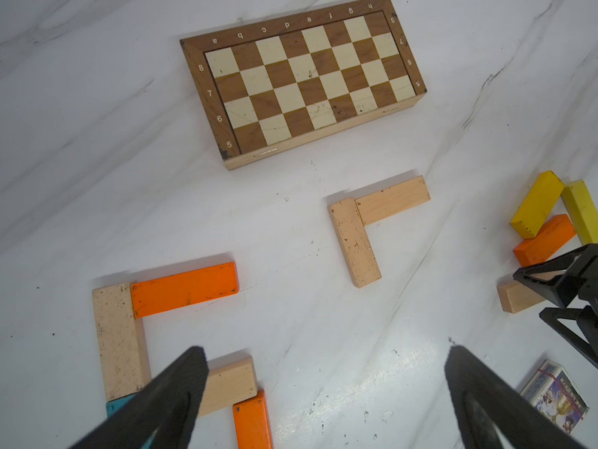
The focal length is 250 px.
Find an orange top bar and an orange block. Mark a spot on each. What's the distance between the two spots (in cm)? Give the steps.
Orange top bar: pixel (249, 411), depth ≈ 23.3 cm
Orange block: pixel (197, 286), depth ≈ 23.6 cm
Offset in the image plane ≈ 11.8 cm
Depth offset = 23.6 − 23.3 = 0.3 cm
Distance = √(offset in the image plane² + depth offset²) = √(11.8² + 0.3²) = 11.8 cm
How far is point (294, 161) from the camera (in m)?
0.283
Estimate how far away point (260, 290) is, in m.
0.260
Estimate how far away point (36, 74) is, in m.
0.243
